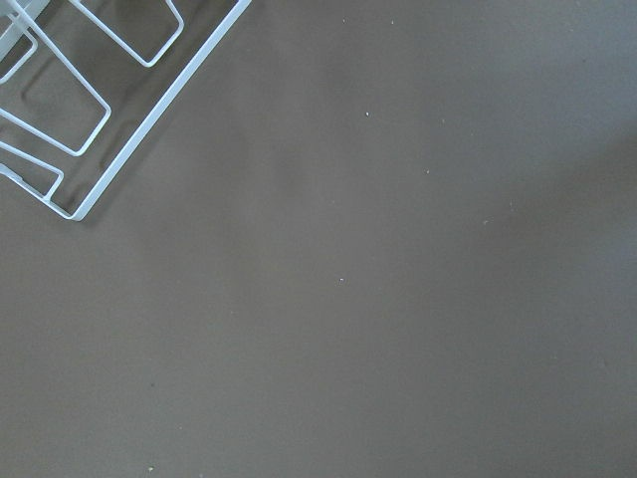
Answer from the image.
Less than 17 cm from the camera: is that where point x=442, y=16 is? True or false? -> false
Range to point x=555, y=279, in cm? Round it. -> 36
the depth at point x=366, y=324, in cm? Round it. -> 36
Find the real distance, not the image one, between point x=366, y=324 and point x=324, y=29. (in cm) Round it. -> 24
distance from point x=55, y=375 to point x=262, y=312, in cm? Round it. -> 16
